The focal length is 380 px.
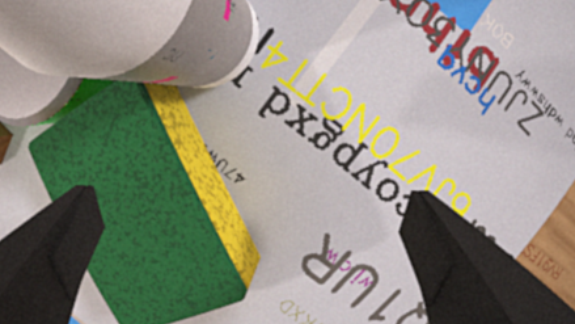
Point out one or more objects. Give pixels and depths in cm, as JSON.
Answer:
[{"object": "bottle", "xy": [74, 0], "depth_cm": 4.9}, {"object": "sponge", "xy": [151, 205], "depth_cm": 13.2}]

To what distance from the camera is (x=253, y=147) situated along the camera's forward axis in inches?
6.57

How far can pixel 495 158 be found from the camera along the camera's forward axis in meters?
0.159

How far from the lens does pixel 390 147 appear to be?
0.162 metres

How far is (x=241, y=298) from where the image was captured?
13.5 centimetres

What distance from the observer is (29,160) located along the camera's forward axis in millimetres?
178

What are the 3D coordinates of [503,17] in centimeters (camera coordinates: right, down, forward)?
(10.1, -6.6, 14.8)

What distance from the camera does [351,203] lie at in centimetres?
16.7

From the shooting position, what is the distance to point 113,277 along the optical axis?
13.9cm

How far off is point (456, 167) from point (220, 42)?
115 millimetres

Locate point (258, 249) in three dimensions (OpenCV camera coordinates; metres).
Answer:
(-0.013, 0.041, 0.174)

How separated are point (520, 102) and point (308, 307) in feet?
0.460

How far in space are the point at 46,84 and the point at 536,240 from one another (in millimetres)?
241

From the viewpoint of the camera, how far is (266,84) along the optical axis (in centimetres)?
16.2
